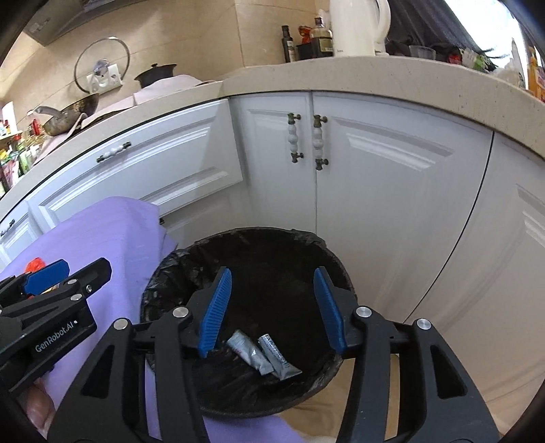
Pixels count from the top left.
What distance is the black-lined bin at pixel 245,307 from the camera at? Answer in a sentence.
Its depth is about 34.9 cm.
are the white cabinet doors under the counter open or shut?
Shut
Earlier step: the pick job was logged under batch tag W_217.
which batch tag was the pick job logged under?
The pick job was logged under batch tag W_217.
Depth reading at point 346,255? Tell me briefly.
49.8 cm.
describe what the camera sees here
A two-fingered gripper with blue tips hangs over a round black container holding a couple of small grey and whitish items, next to a purple cloth and white kitchen cabinets.
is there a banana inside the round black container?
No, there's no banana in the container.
